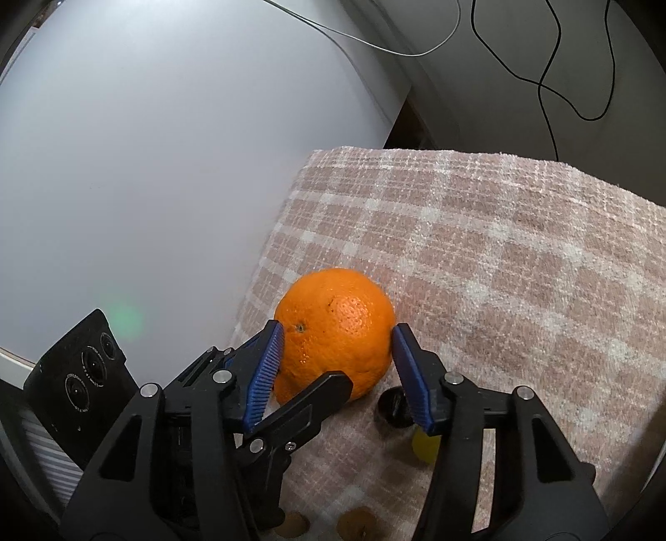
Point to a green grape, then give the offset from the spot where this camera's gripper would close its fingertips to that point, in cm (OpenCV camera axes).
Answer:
(424,447), offset (4.2, 5.2, -3.5)

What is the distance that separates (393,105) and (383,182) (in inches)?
11.20

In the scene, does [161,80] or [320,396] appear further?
[161,80]

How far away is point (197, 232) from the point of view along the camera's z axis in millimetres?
231

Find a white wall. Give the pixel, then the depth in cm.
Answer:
(166, 166), 18.9 cm

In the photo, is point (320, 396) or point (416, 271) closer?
point (320, 396)

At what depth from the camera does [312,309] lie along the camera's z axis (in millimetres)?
117

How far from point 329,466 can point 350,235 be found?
174 mm

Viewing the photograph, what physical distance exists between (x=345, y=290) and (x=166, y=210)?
0.635ft

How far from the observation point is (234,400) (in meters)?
0.065

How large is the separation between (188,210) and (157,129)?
8.9 centimetres

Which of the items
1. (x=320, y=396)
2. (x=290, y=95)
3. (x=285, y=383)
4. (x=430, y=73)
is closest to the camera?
(x=320, y=396)

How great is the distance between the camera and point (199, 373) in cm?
14.5

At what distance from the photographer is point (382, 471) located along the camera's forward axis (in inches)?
4.69

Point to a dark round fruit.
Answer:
(396, 409)

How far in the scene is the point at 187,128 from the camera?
0.190 metres

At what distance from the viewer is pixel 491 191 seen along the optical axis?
134 millimetres

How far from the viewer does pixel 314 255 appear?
21.2 cm

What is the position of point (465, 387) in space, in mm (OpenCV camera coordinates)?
(41, 39, 66)

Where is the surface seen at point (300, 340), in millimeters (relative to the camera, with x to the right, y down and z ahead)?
(-16, 36, 114)
